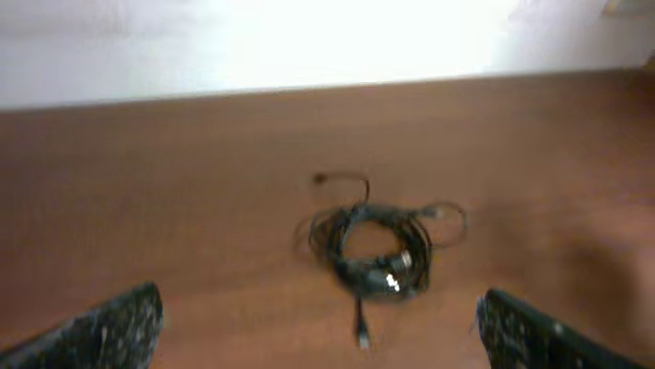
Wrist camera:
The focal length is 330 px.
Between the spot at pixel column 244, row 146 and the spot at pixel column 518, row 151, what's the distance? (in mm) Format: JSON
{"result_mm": 462}
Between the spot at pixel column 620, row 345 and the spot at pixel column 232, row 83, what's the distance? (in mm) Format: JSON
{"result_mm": 674}
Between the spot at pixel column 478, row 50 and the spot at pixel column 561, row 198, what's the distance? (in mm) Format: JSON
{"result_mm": 395}
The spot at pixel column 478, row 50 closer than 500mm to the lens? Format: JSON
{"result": false}
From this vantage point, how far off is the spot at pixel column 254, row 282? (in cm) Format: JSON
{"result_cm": 36.0}
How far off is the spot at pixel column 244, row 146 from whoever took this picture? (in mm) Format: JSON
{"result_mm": 529}
